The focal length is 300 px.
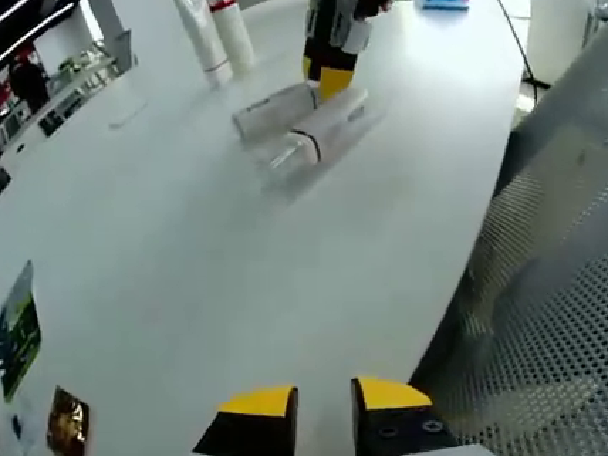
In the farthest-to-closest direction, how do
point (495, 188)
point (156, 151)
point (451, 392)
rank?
point (156, 151) > point (495, 188) > point (451, 392)

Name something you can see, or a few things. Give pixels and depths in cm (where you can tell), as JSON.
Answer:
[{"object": "green card", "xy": [16, 328]}, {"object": "grey mesh chair", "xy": [605, 300]}, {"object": "upright tubes", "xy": [220, 22], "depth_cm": 35.7}, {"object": "dark card", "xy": [66, 426]}]

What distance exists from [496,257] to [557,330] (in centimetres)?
7.0

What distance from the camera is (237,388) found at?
0.14 meters

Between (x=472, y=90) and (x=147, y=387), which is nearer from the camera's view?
(x=147, y=387)

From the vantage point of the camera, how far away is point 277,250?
0.20 m

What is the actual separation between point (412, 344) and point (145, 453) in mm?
173

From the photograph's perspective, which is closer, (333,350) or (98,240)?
(333,350)

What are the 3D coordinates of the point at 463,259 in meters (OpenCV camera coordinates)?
(0.095, 0.018, 0.161)

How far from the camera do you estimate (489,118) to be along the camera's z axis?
23.9 centimetres

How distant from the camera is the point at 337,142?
0.25 metres

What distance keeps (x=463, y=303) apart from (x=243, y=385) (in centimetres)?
13.3

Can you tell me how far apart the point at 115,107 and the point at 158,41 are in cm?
236.8

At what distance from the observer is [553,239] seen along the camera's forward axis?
0.444 ft

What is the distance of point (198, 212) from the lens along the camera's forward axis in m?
0.24

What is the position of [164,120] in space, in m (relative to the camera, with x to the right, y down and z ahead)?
(-0.210, -0.161, 0.395)

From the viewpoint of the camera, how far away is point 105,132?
18.16 inches

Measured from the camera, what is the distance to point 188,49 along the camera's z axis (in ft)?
2.39
